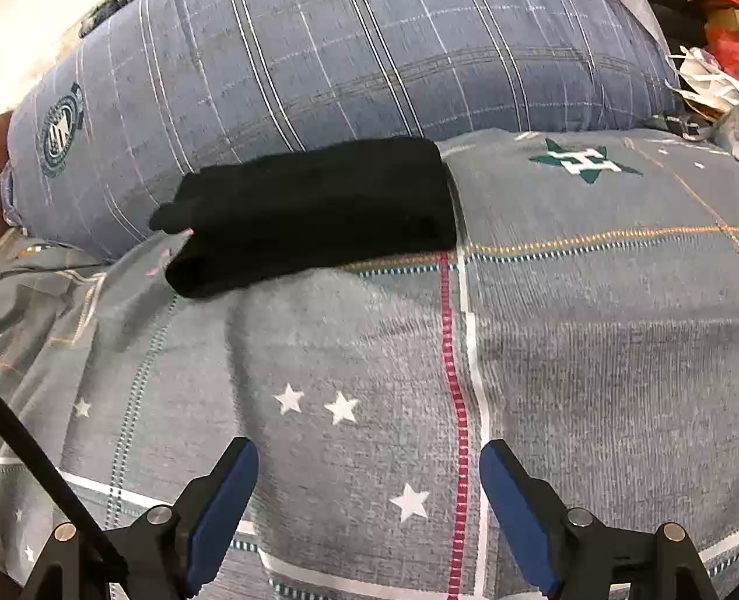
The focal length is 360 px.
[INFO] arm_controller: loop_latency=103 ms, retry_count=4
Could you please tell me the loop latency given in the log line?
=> 103 ms
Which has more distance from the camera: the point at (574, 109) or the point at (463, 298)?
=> The point at (574, 109), by depth.
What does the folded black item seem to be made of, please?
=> It seems to be made of soft fabric.
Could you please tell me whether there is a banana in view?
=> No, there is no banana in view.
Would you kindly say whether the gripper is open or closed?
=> It is open.
